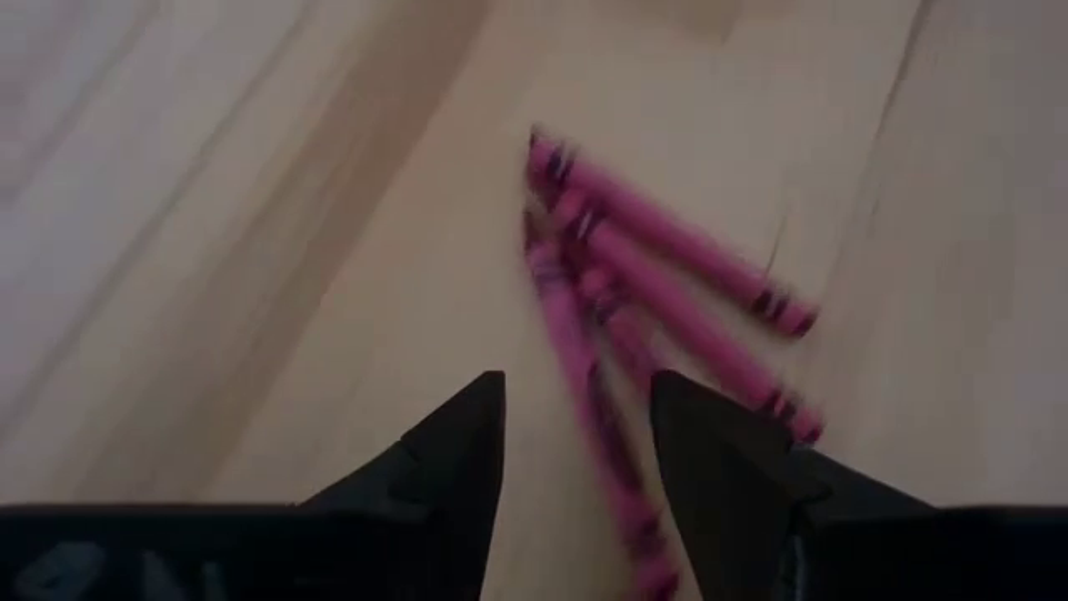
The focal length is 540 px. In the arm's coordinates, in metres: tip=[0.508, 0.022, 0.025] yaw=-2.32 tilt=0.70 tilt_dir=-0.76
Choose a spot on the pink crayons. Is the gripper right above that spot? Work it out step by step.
Pink crayons: pixel (670, 301)
Going straight down, the gripper lands at: (582, 410)
Error right in the picture: about 0.021 m
Error up in the picture: about 0.025 m
Picture right, in the arm's axes = (cos(yaw), sin(yaw)) = (cos(-2.32), sin(-2.32)) = (-0.681, -0.732)
Picture up, in the arm's axes = (-sin(yaw), cos(yaw)) = (0.732, -0.681)
Move = error right * picture right + error up * picture up = 0.021 * (-0.681, -0.732) + 0.025 * (0.732, -0.681) = (0.004, -0.032) m
New position = tip + move = (0.508, 0.022) + (0.004, -0.032) = (0.512, -0.010) m
Distance to move = sqrt(0.004^2 + (-0.032)^2) = 0.032 m
Lined up (within 0.02 m)? 0.032 >= 0.02, so no
